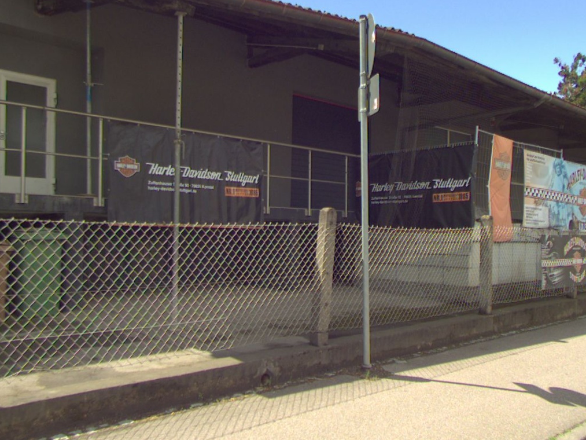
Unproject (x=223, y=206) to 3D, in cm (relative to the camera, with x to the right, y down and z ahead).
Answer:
(-109, -21, 898)

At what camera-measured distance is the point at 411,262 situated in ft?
33.9

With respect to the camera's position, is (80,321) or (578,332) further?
(578,332)

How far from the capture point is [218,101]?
11.0 m

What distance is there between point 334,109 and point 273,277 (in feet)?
16.7

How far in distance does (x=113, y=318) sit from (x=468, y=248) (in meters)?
5.74

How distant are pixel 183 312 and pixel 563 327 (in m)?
5.31

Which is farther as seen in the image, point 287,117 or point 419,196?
point 287,117

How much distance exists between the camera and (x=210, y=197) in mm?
8834

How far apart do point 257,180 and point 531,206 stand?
526 centimetres

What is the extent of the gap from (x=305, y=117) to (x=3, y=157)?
6.31 metres

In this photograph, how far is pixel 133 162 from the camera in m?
7.93

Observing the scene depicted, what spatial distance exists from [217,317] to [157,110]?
14.6ft

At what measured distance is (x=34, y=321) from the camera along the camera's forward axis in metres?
6.66

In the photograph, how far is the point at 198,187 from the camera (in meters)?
8.67

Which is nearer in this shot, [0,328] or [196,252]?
[0,328]

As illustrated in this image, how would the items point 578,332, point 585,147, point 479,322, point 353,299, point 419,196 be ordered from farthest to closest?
1. point 585,147
2. point 419,196
3. point 353,299
4. point 578,332
5. point 479,322

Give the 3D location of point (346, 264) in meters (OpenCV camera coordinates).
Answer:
(1.04, 0.83, 11.26)

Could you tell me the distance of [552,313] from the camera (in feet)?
29.1

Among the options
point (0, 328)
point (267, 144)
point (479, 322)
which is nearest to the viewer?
point (0, 328)

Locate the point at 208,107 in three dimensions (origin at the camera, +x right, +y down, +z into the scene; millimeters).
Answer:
(-1614, -2056, 10878)

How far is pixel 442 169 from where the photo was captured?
388 inches

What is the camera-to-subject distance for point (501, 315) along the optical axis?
7.75m
